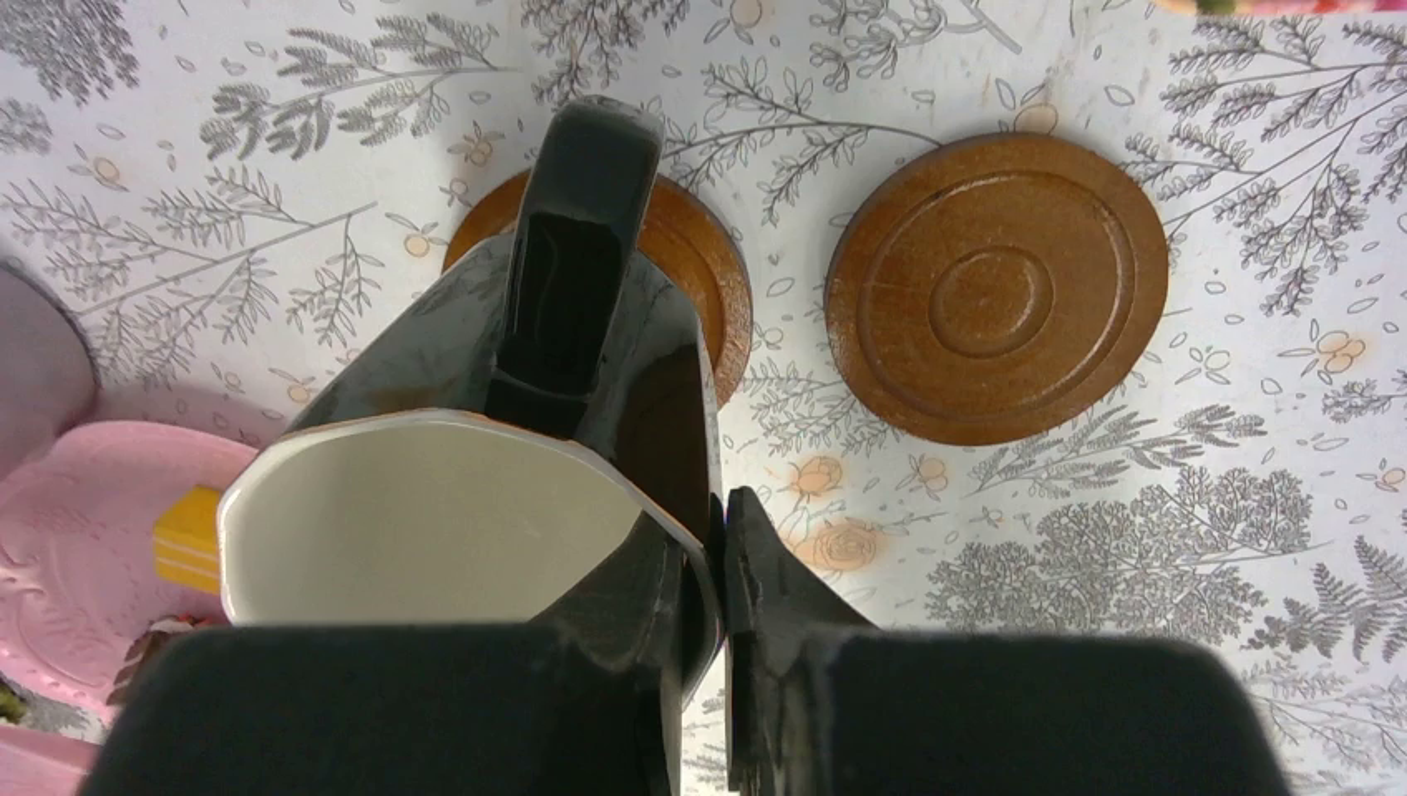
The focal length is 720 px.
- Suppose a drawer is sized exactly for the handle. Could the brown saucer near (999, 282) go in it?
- No.
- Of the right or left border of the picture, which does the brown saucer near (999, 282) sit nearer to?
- Right.
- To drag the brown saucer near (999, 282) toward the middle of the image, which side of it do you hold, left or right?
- Left.
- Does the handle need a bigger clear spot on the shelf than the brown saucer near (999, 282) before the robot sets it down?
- No.
